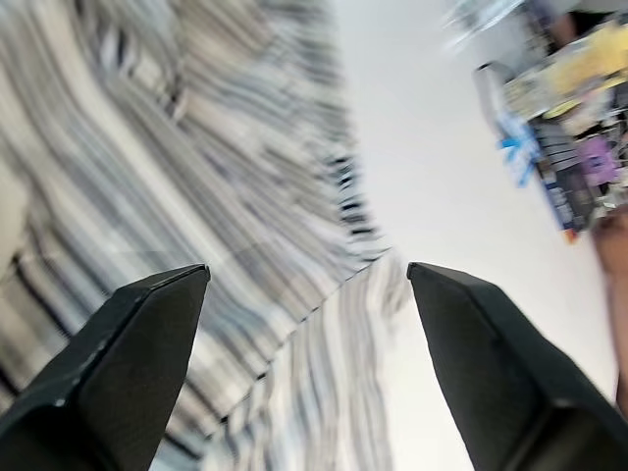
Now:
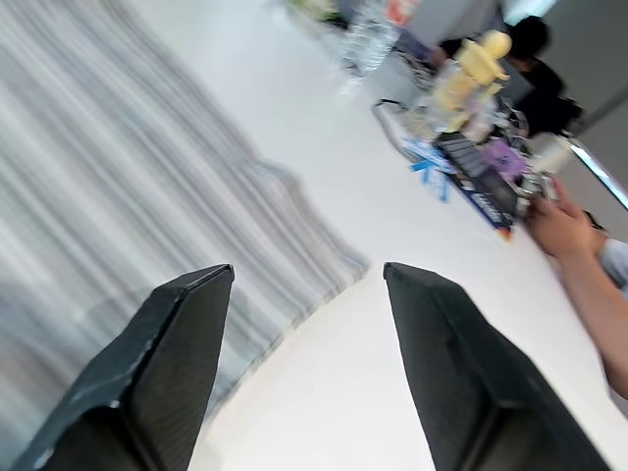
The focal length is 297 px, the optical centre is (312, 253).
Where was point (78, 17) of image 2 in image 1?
out of view
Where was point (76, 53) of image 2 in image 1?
out of view
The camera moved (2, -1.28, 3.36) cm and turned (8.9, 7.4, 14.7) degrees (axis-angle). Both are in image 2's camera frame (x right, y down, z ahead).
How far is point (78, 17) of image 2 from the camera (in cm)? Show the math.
In image 1: out of view, so can't triangulate
Estimated depth ≈ 23.5 cm
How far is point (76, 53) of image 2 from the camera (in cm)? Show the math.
In image 1: out of view, so can't triangulate
Estimated depth ≈ 21.0 cm
